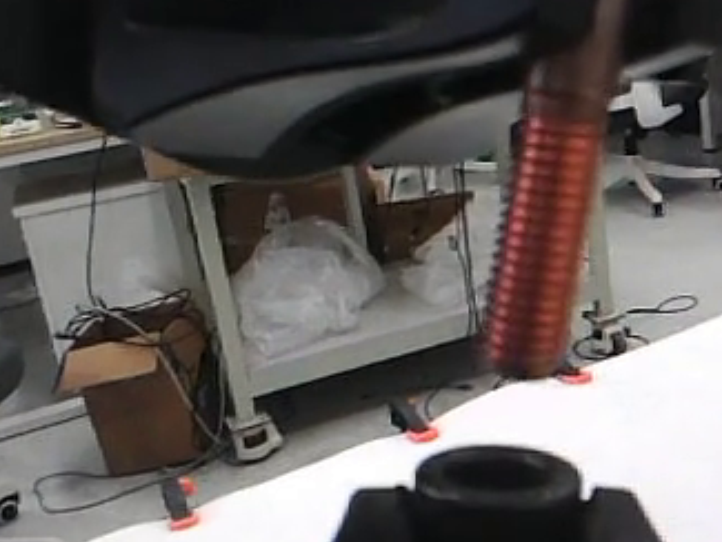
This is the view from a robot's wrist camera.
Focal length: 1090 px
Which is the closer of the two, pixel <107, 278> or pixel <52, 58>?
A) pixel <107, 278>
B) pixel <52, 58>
B)
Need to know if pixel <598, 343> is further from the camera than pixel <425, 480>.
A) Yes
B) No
A)
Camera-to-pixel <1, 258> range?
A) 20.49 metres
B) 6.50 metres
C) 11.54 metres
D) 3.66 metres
D)
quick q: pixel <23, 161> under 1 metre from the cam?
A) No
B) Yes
A)
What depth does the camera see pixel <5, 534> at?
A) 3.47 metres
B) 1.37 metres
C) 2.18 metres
C)
